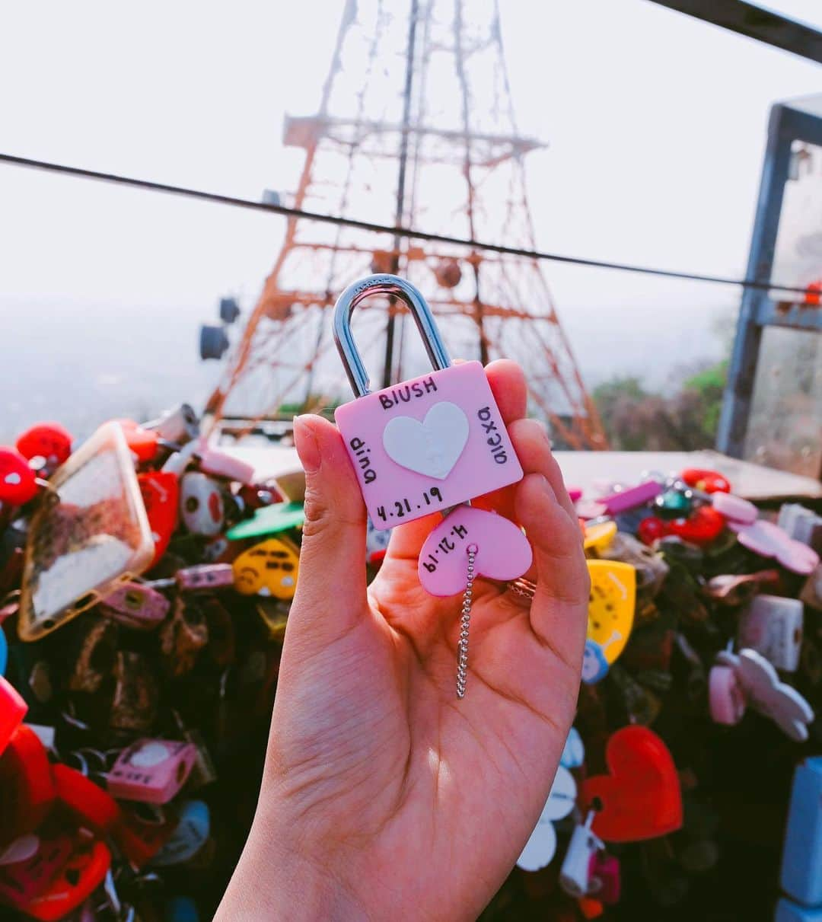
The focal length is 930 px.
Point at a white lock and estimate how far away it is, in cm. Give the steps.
Position in the image: (580, 860)
Edge pixels: (573, 896), (591, 811)
Size in pixels = √((591 − 573)² + (896 − 811)²) = 87 px
Actual size ≈ 3.9 cm
Depth = focal length × actual size ÷ size in pixels = 930 × 3.9 ÷ 87 = 41.7 cm
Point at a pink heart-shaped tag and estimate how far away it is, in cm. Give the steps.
Position in the image: (454, 550)
Edge pixels: (418, 565), (526, 537)
Size in pixels = √((526 − 418)² + (565 − 537)²) = 112 px
Actual size ≈ 3.2 cm
Depth = focal length × actual size ÷ size in pixels = 930 × 3.2 ÷ 112 = 26.6 cm
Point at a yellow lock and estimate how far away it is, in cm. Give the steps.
Position in the image: (611, 605)
Edge pixels: (610, 663), (612, 560)
Size in pixels = √((612 − 610)² + (663 − 560)²) = 103 px
Actual size ≈ 4.6 cm
Depth = focal length × actual size ÷ size in pixels = 930 × 4.6 ÷ 103 = 41.5 cm
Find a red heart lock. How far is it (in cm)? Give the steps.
Position in the image: (635, 789)
Edge pixels: (629, 841), (642, 726)
Size in pixels = √((642 − 629)² + (841 − 726)²) = 116 px
Actual size ≈ 5.3 cm
Depth = focal length × actual size ÷ size in pixels = 930 × 5.3 ÷ 116 = 42.5 cm
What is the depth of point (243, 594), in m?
0.410
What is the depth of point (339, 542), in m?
0.250
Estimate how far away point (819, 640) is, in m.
0.524
